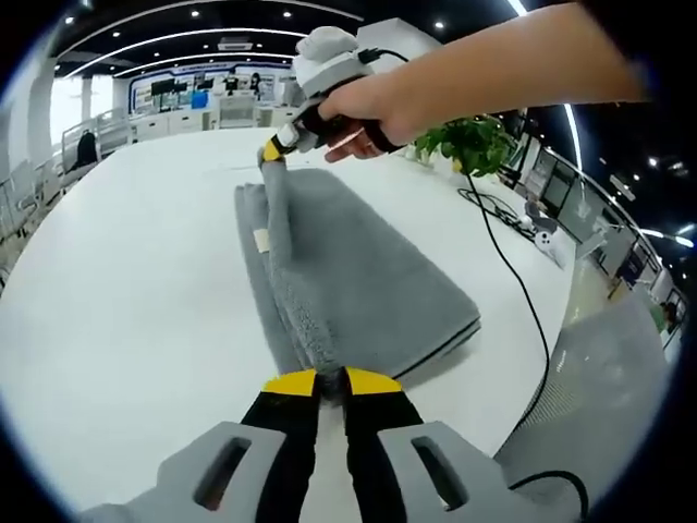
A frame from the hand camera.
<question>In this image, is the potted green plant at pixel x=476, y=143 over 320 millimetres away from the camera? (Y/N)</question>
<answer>Y.</answer>
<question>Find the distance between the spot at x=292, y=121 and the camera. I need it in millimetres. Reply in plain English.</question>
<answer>The depth is 211 millimetres.</answer>
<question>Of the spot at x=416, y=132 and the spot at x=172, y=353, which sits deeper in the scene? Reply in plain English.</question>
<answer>The spot at x=416, y=132, I'd say.</answer>
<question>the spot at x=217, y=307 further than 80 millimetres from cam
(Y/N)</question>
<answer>Y.</answer>
